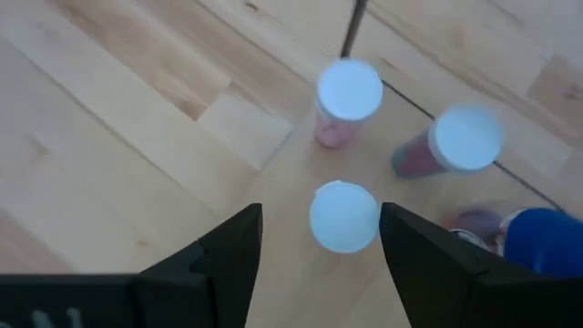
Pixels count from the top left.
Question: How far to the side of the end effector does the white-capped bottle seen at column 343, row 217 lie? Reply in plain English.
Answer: Roughly 7 mm to the right for the white-capped bottle seen at column 343, row 217.

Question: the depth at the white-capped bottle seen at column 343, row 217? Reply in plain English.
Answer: Roughly 110 mm from the viewpoint.

